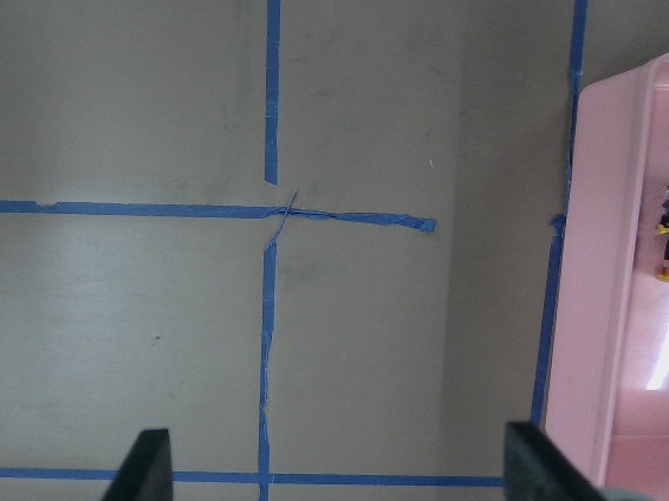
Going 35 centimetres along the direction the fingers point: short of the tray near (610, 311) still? no
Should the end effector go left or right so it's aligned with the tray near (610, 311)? right
